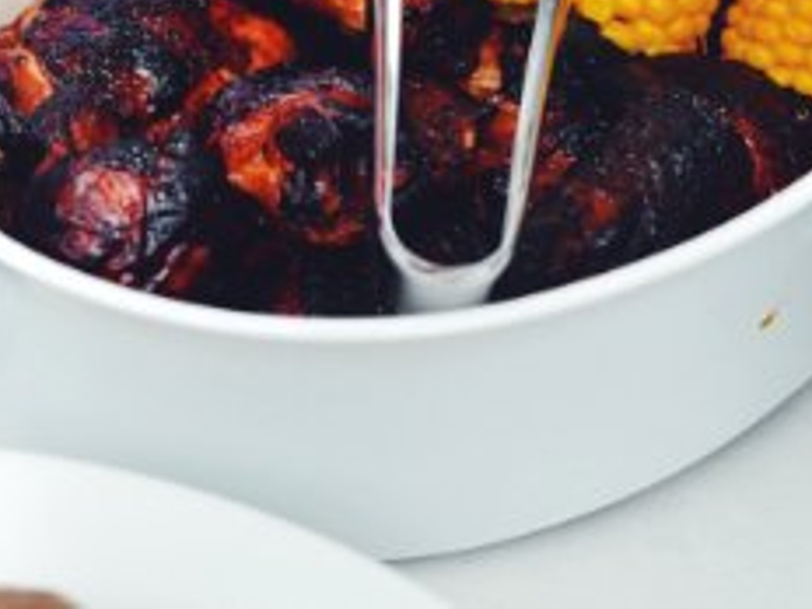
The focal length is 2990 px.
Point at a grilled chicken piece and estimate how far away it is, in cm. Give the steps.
Position in the image: (670, 169)
Endpoints: (495, 292), (803, 96)
Apparent size = sqrt((803 - 495)^2 + (292 - 96)^2) = 365 px
True size ≈ 7.0 cm
Depth = focal length * true size / apparent size = 2990 * 7.0 / 365 = 57.3 cm
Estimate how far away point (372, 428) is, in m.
0.54
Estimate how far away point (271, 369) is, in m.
0.54
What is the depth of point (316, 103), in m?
0.56
